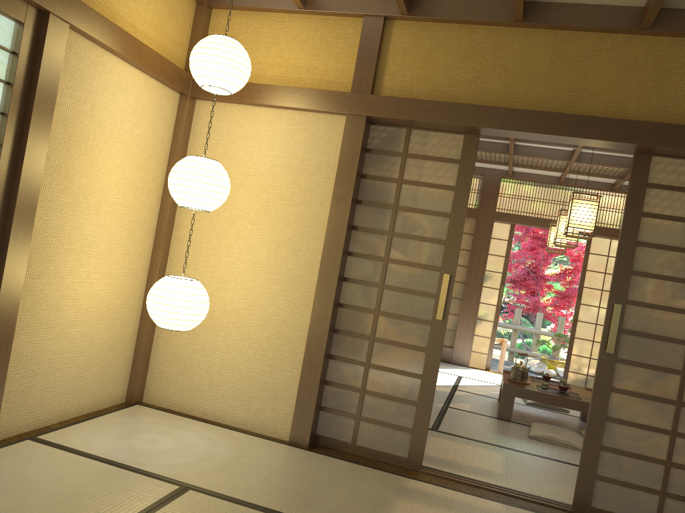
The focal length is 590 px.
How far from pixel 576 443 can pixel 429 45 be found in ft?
11.6

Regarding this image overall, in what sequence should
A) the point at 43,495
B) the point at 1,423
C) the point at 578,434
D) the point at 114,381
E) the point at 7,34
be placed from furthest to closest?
the point at 578,434, the point at 114,381, the point at 1,423, the point at 7,34, the point at 43,495

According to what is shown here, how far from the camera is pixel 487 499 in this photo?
353 cm

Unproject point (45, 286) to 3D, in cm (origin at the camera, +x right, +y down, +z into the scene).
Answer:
(-165, 17, 330)

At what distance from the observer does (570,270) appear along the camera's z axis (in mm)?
11823

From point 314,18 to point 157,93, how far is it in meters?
1.19

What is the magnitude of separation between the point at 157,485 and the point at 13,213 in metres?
1.53

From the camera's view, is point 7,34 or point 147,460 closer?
point 7,34

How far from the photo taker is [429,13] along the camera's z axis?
12.5 ft

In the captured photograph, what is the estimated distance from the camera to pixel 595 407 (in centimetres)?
361

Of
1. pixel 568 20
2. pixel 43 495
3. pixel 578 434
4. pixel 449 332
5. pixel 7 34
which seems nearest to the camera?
pixel 43 495

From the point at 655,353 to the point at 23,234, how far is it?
3.61 metres

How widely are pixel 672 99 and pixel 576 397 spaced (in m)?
3.19

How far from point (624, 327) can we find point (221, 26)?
339cm

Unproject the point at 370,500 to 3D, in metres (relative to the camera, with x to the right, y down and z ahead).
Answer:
(0.15, 1.32, 3.21)

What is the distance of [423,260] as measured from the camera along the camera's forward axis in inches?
155

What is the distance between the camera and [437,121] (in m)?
3.76

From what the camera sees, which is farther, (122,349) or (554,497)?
(122,349)

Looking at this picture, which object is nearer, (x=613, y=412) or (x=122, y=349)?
(x=613, y=412)

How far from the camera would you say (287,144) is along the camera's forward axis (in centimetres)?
410

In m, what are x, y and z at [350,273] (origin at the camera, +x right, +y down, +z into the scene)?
(0.06, 0.12, 4.07)

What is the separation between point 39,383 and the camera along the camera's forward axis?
3.38m

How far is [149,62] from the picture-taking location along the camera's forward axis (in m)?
3.73
